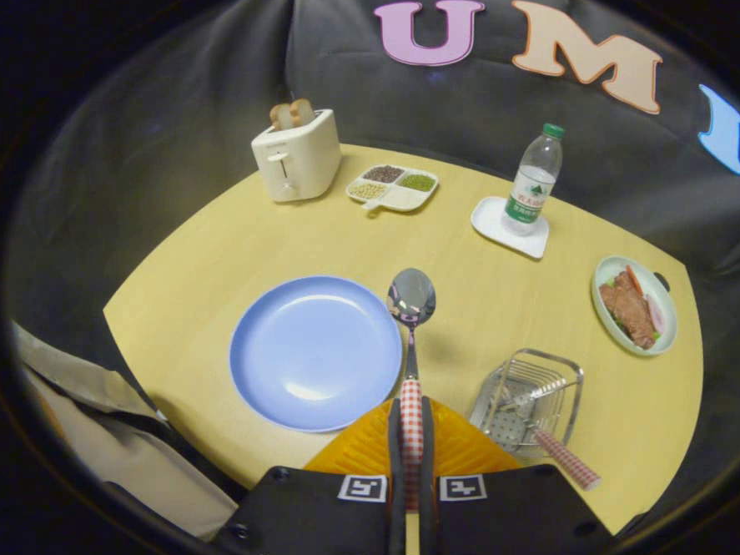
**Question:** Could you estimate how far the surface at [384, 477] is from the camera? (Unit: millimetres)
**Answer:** About 61 millimetres

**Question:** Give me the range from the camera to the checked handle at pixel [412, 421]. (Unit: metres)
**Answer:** About 0.108 metres

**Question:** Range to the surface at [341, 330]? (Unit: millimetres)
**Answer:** About 337 millimetres

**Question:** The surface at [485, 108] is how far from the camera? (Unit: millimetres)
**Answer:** About 485 millimetres

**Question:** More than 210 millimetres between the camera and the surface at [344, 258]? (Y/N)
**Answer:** Y

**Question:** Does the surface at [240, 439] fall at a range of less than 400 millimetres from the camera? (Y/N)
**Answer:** Y

